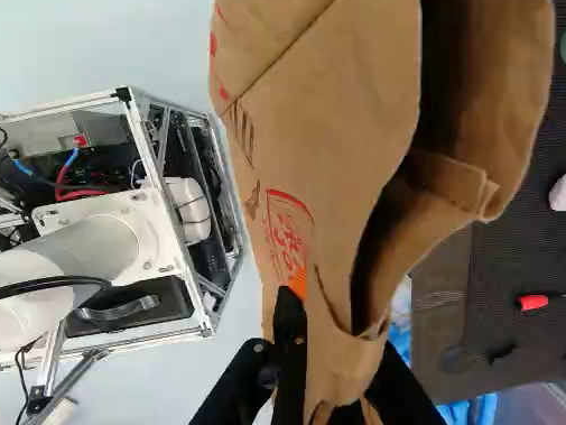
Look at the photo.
Estimate the true distance between the point at [151, 353] and the table at [508, 287].
~1493 mm.
Could you estimate how far the point at [541, 357] is from the camera?
~542 mm.
Find the real distance, not the image one, between the point at [242, 419] and the point at [541, 357].
~816 mm.
Tell me how far into the scene the table at [508, 287] sits, measured from the camera.
~498 mm.
Length of the straight line joining the point at [73, 342] and the point at [453, 421]?
~1667 mm.
Am I right that the point at [73, 342] is closer to the camera than the point at [242, 419], or not?
Nope.
Distance of the point at [151, 353] from the lens?
~1345 mm.
Nearer to camera: the point at [453, 421], or the point at [557, 304]?
The point at [557, 304].
